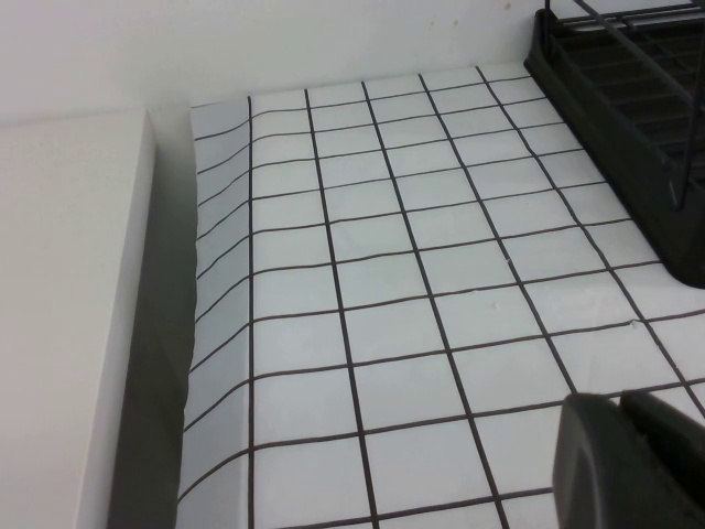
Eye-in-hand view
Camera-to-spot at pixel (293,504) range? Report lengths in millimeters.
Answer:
The spot at pixel (293,504) sits about 358 mm away.
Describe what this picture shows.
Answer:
A white surface marked with a grid of black lines sits beside a raised white edge, with a black rack at the upper right and a dark gripper part at the lower right.
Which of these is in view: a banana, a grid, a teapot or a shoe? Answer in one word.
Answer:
Grid
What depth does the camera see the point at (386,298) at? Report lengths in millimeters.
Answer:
Roughly 475 mm from the viewpoint.
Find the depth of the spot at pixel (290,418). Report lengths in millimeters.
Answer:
Approximately 400 mm.
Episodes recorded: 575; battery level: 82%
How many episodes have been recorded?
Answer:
575 episodes have been recorded.
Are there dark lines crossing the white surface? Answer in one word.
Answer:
Yes
